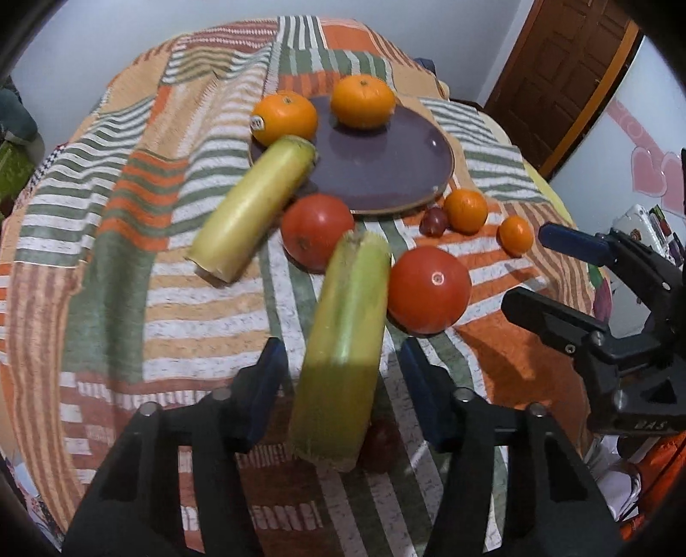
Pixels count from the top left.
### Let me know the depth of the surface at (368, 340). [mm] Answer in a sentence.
The camera is separated from the surface at (368, 340) by 110mm.

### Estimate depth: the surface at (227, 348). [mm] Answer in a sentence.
The camera is separated from the surface at (227, 348) by 130mm.

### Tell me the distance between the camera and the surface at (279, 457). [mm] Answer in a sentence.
Seen from the camera, the surface at (279, 457) lies at a depth of 105mm.

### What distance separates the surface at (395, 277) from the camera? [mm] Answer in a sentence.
The camera is separated from the surface at (395, 277) by 135mm.

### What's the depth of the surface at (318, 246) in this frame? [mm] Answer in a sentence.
Relative to the camera, the surface at (318, 246) sits at a depth of 143mm.

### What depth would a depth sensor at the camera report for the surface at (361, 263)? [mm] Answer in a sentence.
Measured from the camera, the surface at (361, 263) is 120mm away.

